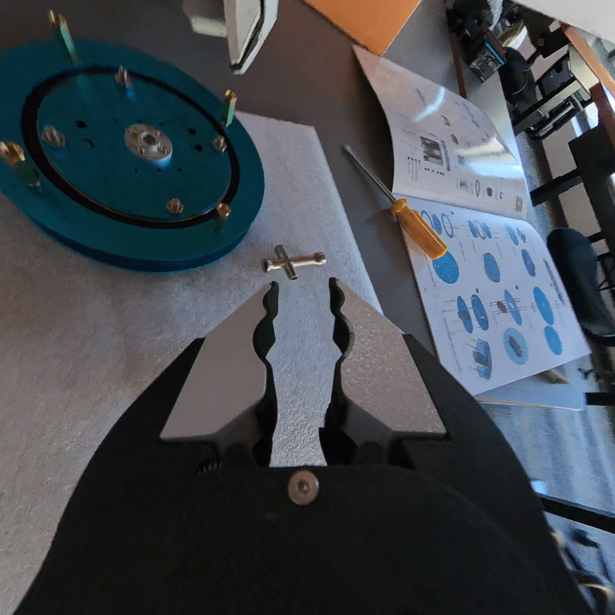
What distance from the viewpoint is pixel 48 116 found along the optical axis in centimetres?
11.2

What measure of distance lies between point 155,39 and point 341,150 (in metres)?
0.160

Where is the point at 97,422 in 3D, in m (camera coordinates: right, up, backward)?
(-0.093, -0.051, -0.114)

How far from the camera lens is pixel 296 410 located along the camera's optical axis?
0.157m

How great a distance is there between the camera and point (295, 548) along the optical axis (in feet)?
0.140

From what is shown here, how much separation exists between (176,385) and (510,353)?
0.329m

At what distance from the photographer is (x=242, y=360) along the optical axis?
0.084 meters

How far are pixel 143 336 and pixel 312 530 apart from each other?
12.2 cm

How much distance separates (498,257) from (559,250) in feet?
4.320

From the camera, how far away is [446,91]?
385 millimetres

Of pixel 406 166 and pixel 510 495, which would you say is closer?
pixel 510 495

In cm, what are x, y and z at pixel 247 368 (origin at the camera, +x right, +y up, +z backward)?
(-1.9, -1.9, -8.2)

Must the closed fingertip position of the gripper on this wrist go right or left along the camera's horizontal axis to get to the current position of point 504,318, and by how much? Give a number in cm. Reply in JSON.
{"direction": "right", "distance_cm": 22.4}

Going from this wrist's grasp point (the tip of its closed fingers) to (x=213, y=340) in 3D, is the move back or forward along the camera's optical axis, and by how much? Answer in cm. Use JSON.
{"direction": "back", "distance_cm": 6.0}

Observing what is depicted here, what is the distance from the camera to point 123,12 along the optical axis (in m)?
0.175

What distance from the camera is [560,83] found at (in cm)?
174.9

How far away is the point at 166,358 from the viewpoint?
0.434 feet

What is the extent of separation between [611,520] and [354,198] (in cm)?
151.8

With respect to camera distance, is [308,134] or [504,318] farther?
[504,318]

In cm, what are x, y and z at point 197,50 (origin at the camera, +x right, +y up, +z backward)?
(-8.4, 19.6, -19.7)

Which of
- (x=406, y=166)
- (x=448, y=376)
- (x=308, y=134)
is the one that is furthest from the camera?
(x=406, y=166)

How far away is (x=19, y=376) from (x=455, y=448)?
0.160 m

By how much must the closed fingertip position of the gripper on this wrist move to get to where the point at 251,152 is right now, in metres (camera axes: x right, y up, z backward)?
(-0.033, 0.083, -0.007)

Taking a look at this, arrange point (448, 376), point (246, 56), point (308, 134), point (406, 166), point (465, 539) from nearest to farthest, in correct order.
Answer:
point (465, 539), point (448, 376), point (246, 56), point (308, 134), point (406, 166)

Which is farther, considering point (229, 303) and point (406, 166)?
point (406, 166)

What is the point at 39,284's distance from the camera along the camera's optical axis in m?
0.116

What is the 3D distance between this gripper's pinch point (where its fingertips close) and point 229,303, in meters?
0.046
